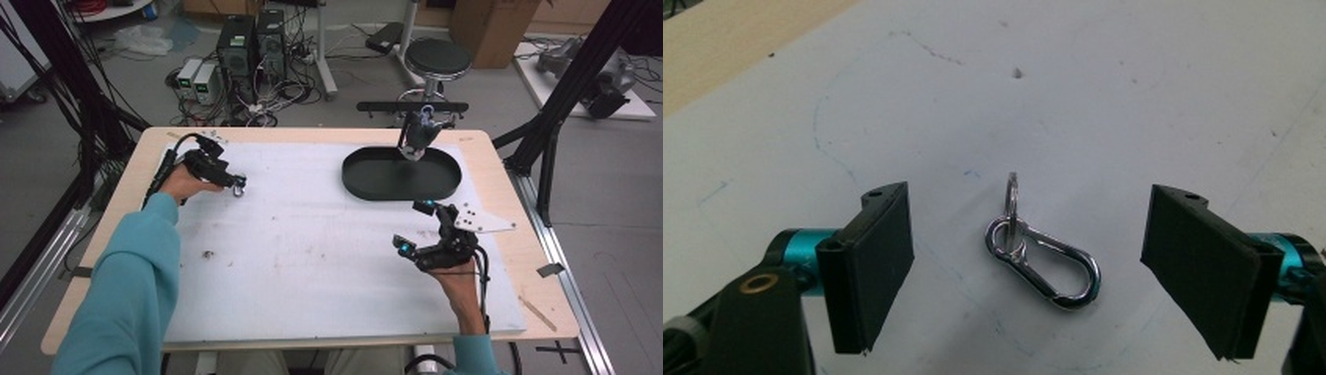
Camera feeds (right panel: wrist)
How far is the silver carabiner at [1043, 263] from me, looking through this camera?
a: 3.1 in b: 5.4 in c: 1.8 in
b: 5.4 in

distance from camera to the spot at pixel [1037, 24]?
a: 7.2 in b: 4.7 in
a: 7.2 in

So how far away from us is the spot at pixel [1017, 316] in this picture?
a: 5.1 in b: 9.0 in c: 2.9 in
a: 5.1 in

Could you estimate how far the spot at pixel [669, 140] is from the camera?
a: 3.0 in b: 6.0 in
b: 6.0 in

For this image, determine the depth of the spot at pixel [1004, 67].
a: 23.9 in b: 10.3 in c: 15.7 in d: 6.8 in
d: 6.8 in

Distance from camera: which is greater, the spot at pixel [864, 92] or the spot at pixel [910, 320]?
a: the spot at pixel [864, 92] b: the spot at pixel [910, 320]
a: the spot at pixel [864, 92]

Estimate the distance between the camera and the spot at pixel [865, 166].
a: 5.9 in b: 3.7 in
a: 5.9 in

